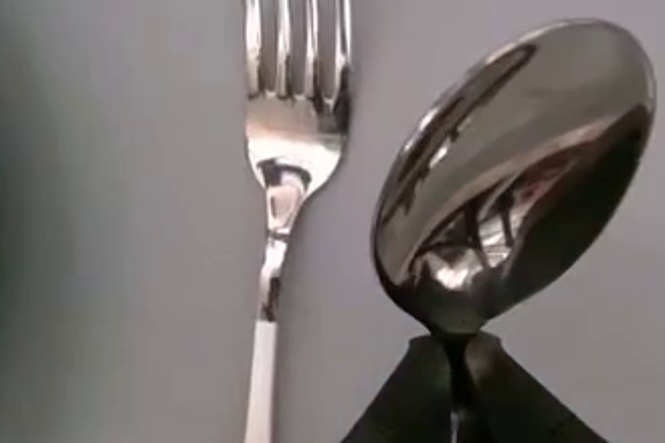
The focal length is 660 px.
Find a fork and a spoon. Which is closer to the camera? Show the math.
Fork: pixel (300, 106), depth ≈ 15.6 cm
Spoon: pixel (516, 160), depth ≈ 9.5 cm
Depths: 9.5 < 15.6
Closer: spoon
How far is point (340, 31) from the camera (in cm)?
15.4
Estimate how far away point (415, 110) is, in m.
0.153
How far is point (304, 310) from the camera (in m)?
0.164
